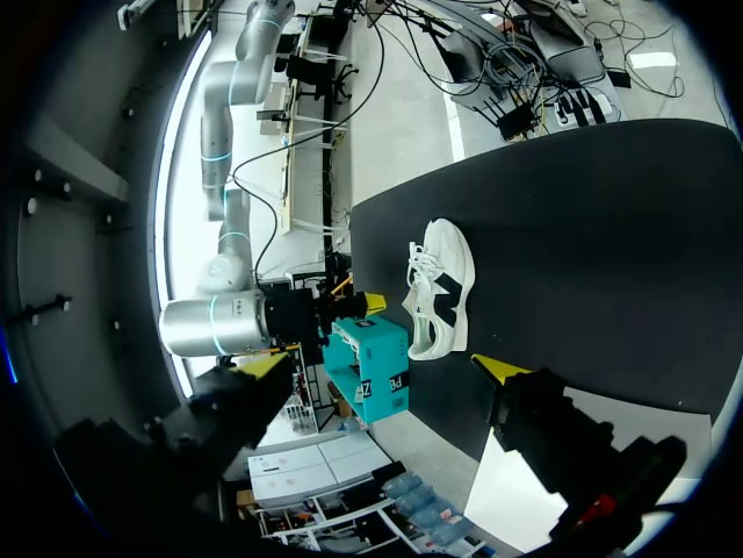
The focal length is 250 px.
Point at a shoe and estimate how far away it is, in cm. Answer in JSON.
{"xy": [444, 291], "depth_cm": 45.2}
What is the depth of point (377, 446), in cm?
276.4
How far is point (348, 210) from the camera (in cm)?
291.8
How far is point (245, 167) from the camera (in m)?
2.80
